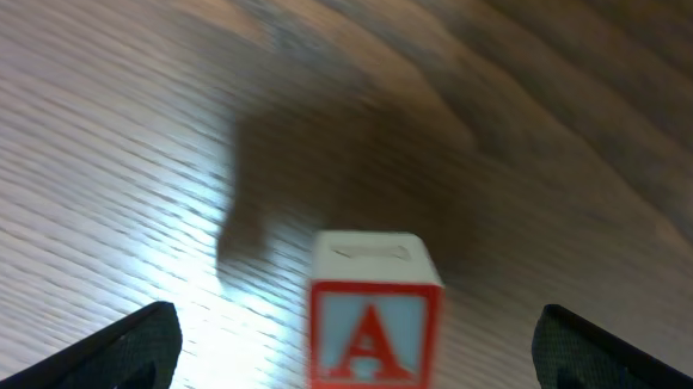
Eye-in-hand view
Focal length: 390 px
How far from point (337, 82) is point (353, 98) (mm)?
6 millimetres
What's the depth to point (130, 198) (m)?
0.111 metres
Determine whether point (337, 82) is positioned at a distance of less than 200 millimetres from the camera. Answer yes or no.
Yes
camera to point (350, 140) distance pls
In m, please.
0.106 metres
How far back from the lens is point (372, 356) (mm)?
88 millimetres
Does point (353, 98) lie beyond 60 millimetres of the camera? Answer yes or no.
Yes
